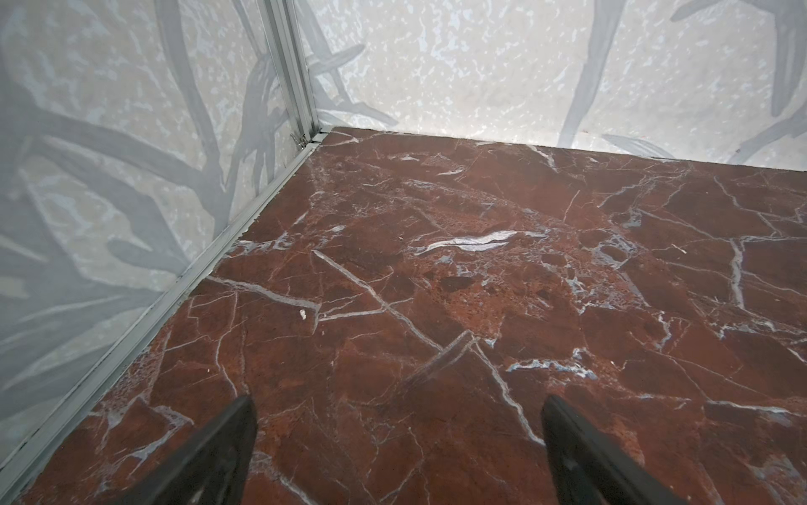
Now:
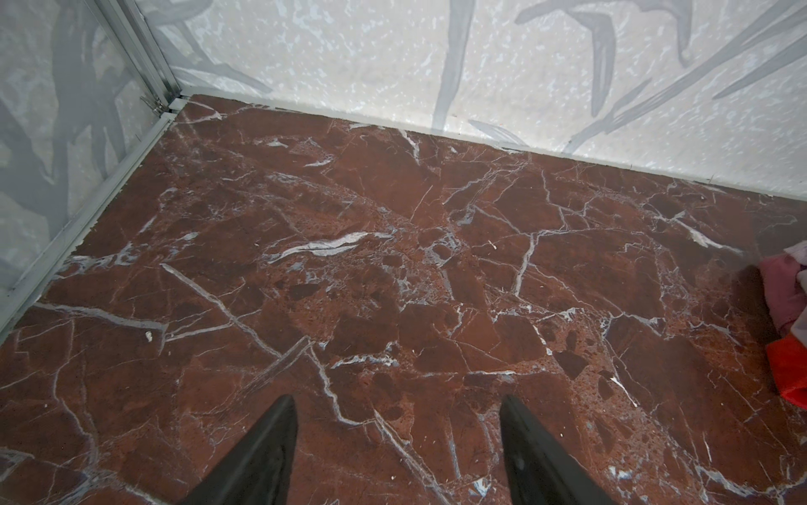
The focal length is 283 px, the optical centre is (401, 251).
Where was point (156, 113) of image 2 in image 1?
[300, 147]
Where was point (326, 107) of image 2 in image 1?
[446, 134]
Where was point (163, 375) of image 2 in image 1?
[318, 354]
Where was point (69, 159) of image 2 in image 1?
[239, 174]
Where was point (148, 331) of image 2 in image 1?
[302, 309]
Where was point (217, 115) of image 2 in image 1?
[354, 139]
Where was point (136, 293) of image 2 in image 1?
[291, 274]
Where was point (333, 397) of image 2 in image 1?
[517, 407]
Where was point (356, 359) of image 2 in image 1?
[536, 363]
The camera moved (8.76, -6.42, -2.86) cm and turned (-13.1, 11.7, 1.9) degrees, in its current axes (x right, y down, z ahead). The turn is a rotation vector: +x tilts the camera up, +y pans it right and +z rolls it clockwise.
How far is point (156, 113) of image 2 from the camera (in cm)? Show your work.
In image 1: (300, 147)
Lens distortion: small, but non-square pixels can throw off triangulation
Depth by eye ≈ 39.7 cm
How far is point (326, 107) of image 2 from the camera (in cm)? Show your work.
In image 1: (446, 134)
Lens distortion: small, but non-square pixels can throw off triangulation
Depth by eye ≈ 41.7 cm
